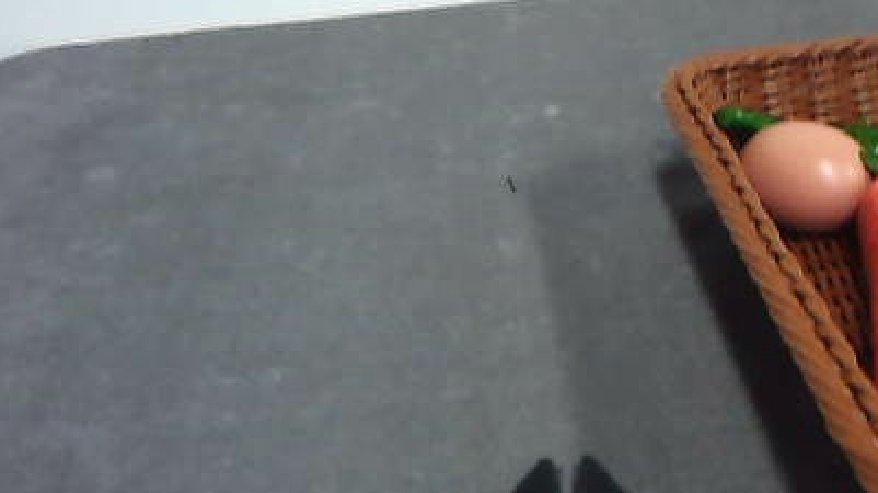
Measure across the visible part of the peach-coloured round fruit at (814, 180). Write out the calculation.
True size ≈ 5.0 cm
Edge pixels: (777, 120), (842, 224)
Size in the image = √((842 - 777)² + (224 - 120)²) = 123 px
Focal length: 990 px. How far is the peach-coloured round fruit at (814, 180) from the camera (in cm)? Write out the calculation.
Depth = focal length × true size / size in the image = 990 × 5.0 / 123 = 40.2 cm
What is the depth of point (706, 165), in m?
0.359
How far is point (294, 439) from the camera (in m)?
0.337
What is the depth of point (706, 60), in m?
0.450
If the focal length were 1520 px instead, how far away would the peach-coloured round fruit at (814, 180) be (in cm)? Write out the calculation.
Depth = focal length × true size / size in the image = 1520 × 5.0 / 123 = 61.8 cm
